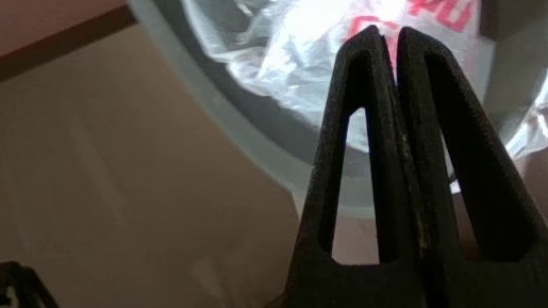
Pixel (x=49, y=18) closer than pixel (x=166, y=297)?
yes
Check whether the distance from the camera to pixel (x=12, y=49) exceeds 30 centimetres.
yes
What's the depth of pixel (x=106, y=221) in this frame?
100.0 centimetres
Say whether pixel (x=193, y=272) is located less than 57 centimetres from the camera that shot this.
no
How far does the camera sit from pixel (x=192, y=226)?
108.4 centimetres
